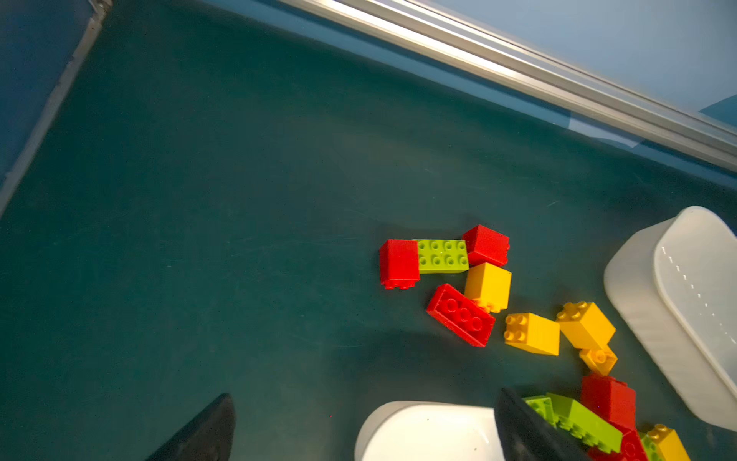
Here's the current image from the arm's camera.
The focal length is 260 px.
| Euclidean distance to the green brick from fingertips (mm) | 296 |
